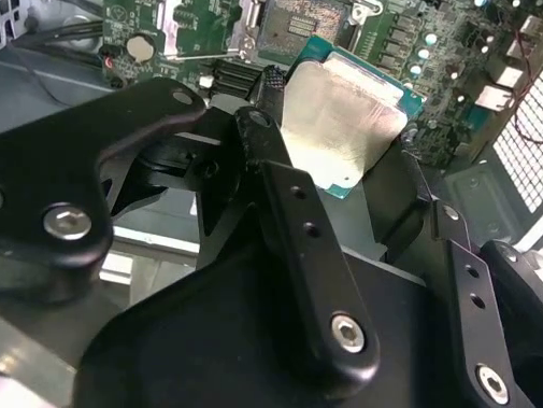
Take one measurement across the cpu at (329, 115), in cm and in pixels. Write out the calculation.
Actual span ≈ 4.3 cm
Opposite edges: (285, 85), (384, 152)
Span in pixels = √((384 − 285)² + (152 − 85)²) = 120 px
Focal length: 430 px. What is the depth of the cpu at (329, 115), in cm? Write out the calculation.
Distance = focal length × actual span ÷ span in pixels = 430 × 4.3 ÷ 120 = 15.4 cm
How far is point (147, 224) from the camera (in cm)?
23.8
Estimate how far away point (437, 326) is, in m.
0.08
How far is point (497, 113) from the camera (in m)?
0.33
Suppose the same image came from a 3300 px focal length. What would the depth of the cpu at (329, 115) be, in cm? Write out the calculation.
Distance = focal length × actual span ÷ span in pixels = 3300 × 4.3 ÷ 120 = 118.2 cm
